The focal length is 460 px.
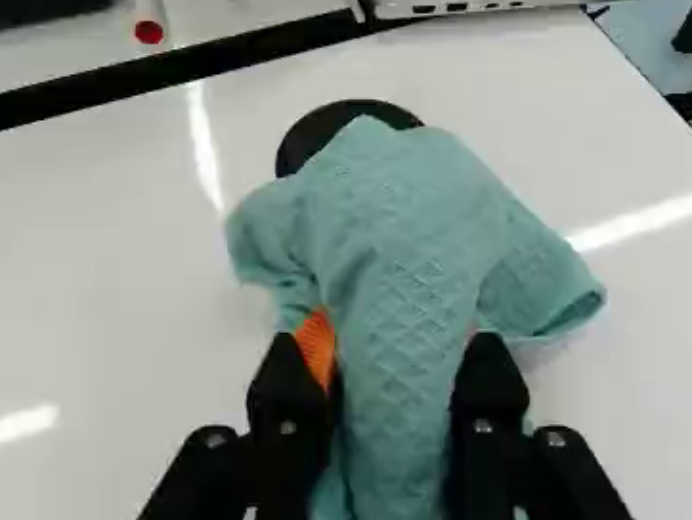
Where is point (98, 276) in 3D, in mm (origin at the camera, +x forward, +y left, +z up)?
(234, 120, -7)

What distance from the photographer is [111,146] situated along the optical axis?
0.889ft

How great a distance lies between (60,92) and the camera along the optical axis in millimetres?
293

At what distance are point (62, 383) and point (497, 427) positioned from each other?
18.9cm

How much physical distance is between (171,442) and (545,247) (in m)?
0.17

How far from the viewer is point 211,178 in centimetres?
25.6

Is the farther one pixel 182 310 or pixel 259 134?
pixel 259 134

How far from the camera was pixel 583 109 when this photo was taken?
0.849ft

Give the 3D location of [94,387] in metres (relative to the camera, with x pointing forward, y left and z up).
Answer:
(0.209, 0.109, -0.055)

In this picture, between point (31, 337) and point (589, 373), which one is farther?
point (31, 337)

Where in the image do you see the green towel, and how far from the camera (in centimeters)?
(413, 249), 12.1 centimeters

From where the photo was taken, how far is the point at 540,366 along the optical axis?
0.646 feet

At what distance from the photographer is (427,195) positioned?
12.8cm

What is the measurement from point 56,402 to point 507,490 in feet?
0.62

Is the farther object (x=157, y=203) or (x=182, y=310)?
(x=157, y=203)

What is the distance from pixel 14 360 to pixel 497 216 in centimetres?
21.9

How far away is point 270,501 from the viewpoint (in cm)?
10.9

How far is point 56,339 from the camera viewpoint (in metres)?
0.22
